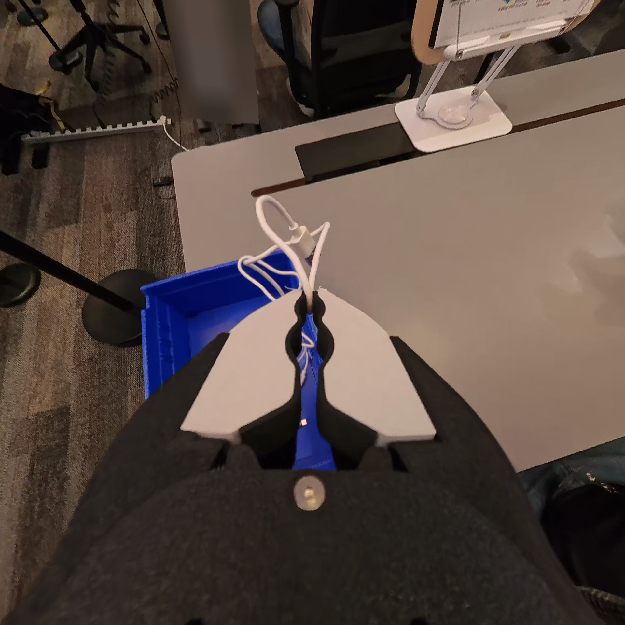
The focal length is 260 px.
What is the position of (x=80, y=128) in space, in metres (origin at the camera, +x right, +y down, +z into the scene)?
(-1.477, -1.172, 1.669)

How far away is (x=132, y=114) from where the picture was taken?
1.779 meters

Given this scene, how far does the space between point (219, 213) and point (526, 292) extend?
0.581 m

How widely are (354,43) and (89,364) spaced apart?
1.725 meters

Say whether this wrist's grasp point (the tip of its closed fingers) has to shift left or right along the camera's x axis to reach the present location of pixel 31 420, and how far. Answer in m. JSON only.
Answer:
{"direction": "left", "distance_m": 1.207}

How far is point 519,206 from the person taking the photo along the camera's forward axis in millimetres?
508

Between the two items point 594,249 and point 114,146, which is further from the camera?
point 114,146

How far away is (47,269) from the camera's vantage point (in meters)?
0.873

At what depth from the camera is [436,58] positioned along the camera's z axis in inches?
17.24

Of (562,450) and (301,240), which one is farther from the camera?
(562,450)

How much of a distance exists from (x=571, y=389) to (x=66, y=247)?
2069 mm

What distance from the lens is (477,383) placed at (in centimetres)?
40.0

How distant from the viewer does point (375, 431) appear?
0.210 ft

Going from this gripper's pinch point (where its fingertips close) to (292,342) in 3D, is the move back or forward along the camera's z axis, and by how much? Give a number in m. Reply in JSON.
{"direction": "back", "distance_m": 0.049}

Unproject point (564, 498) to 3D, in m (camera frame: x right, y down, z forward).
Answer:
(0.423, 0.313, 0.440)

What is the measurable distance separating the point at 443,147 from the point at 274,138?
14.60 inches

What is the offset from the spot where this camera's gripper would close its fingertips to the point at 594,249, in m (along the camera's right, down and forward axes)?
(0.507, -0.102, 0.327)

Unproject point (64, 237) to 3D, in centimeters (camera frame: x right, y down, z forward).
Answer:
(-137.0, -41.7, 145.1)

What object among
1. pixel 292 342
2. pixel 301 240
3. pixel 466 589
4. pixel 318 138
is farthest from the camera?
pixel 318 138

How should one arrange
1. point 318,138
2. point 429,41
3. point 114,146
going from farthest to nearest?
point 114,146, point 318,138, point 429,41

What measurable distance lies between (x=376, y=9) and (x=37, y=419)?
2055mm

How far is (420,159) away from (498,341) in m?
0.403

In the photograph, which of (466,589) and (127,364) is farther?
(127,364)

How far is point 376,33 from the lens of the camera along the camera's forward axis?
3.163 feet

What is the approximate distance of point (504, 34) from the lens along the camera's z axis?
1.426ft

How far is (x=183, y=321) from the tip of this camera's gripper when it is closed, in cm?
36.0

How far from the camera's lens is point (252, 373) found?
79 mm
